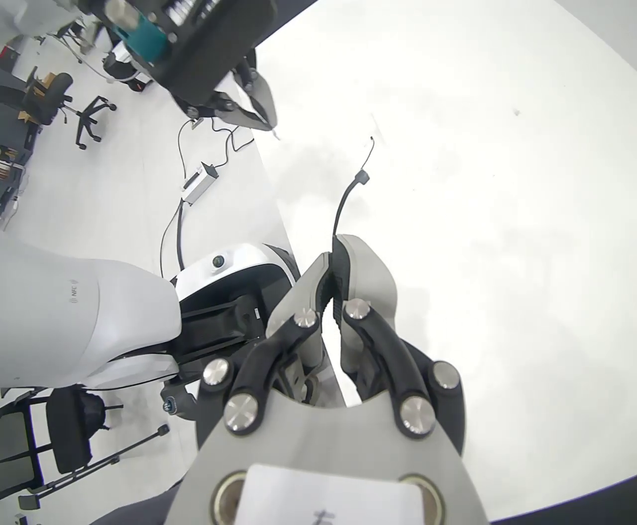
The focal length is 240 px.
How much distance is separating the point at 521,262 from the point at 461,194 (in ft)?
0.388

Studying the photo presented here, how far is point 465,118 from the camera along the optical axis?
1.198 ft

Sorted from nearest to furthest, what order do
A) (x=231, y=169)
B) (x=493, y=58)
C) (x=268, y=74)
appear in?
(x=493, y=58)
(x=268, y=74)
(x=231, y=169)

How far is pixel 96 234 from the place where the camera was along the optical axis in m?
1.963

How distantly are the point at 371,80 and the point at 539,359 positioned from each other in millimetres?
505

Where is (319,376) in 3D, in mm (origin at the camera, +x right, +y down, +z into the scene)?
(-34, 559, 1060)

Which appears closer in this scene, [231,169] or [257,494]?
[257,494]

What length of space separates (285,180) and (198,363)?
78.4 cm

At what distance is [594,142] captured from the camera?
0.298 m

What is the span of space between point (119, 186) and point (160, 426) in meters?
1.927

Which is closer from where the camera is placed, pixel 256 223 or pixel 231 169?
pixel 256 223

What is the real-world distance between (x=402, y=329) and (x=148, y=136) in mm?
2569

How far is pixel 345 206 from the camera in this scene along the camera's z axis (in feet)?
1.338

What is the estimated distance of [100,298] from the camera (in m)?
0.373

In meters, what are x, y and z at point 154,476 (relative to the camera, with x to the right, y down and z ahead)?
(-1.070, 1.384, 1.311)

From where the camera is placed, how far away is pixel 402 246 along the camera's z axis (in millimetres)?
362

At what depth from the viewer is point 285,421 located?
0.188 feet

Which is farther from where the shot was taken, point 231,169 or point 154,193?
point 154,193

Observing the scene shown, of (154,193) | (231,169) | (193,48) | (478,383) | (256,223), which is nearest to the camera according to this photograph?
(193,48)

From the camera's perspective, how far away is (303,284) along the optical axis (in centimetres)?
10.9

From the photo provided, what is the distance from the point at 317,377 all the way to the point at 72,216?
2.935m

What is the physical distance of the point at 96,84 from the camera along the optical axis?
8.574 feet

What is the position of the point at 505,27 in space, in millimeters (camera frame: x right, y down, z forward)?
(287, -365, 366)
